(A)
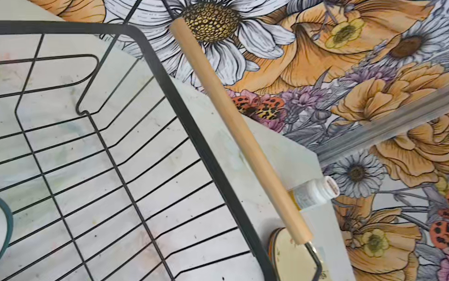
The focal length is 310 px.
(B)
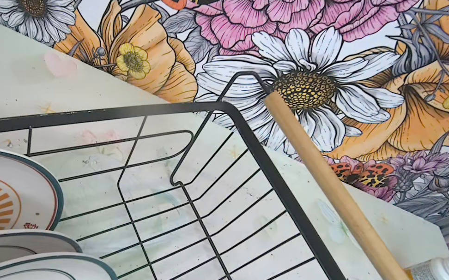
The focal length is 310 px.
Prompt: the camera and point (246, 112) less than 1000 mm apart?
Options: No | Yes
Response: Yes

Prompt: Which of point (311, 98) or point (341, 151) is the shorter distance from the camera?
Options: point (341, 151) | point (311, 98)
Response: point (311, 98)

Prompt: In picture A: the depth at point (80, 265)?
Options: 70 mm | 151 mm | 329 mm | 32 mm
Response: 329 mm

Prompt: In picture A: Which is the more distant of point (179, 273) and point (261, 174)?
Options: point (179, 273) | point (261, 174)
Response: point (179, 273)

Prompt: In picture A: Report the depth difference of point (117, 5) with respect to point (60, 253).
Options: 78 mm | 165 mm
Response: 165 mm

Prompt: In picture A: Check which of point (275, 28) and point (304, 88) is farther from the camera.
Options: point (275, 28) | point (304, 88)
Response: point (304, 88)

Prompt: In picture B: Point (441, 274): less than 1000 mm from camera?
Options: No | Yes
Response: Yes

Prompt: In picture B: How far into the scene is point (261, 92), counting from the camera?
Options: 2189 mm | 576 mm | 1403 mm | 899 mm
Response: 576 mm

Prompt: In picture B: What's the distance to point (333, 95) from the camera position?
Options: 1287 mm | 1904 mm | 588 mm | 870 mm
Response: 588 mm

